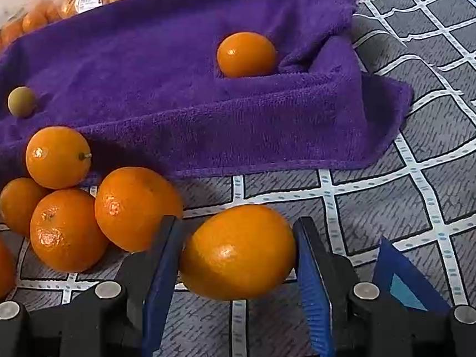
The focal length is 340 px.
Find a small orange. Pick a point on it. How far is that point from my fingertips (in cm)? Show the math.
Where the fingertips would meet: pixel (240, 234), depth: about 12.9 cm
Small orange: pixel (247, 54), depth: about 20.0 cm
Forward = object depth - fingertip depth = 20.0 - 12.9 = 7.1 cm
Right of the fingertips: about 0.5 cm
Down from the fingertips: about -8.7 cm
Distance = sqrt(forward^2 + right^2 + down^2) = sqrt(7.1^2 + 0.5^2 + (-8.7)^2) = 11.2 cm
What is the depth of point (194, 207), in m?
0.164
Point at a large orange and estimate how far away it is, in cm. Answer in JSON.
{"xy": [238, 253], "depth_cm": 10.1}
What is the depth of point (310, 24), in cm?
19.3
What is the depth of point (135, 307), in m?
0.071
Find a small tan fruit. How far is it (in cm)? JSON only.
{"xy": [21, 101], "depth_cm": 24.7}
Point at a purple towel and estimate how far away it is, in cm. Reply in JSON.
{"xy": [174, 72], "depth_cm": 24.8}
